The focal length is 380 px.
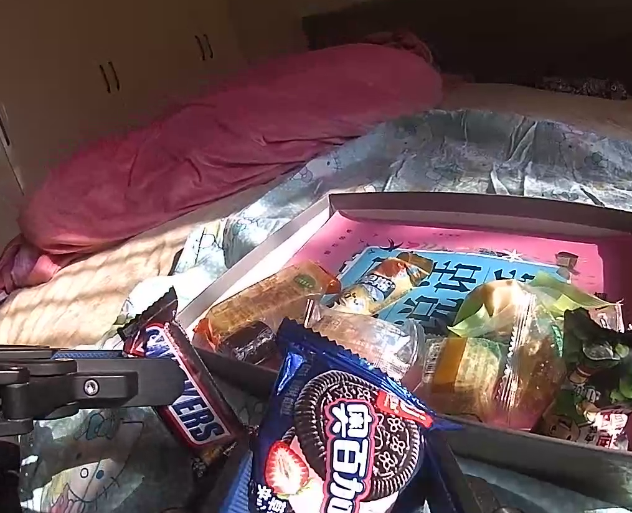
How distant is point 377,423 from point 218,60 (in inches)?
120.99

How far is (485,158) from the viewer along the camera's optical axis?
1.589 feet

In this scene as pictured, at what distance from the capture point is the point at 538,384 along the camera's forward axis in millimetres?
132

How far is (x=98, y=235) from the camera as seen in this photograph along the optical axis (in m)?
0.632

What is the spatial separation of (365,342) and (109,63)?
8.678ft

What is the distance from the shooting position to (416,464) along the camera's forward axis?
0.091 meters

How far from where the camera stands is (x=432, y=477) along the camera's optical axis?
86 millimetres

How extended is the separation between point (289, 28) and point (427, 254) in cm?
270.6

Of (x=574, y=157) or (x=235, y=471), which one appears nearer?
(x=235, y=471)

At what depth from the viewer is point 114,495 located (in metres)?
0.166

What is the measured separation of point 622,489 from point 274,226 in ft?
1.221

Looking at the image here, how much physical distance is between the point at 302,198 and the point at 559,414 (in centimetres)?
43.5

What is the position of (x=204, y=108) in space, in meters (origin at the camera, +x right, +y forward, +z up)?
(-0.233, 0.744, 0.322)

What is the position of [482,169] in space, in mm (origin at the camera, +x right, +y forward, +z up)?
(205, 445, 119)

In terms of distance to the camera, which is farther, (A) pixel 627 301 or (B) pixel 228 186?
(B) pixel 228 186

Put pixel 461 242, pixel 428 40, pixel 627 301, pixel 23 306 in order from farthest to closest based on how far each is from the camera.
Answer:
pixel 428 40 → pixel 23 306 → pixel 461 242 → pixel 627 301

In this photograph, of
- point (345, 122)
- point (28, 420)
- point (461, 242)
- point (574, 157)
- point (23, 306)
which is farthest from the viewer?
point (345, 122)

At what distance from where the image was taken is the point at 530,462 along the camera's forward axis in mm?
110

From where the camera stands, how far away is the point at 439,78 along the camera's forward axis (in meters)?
1.060

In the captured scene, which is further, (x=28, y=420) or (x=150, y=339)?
(x=150, y=339)

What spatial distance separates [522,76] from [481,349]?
1994 mm

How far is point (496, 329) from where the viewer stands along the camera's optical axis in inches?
6.50

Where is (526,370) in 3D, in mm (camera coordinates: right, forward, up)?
(90, 141, -45)
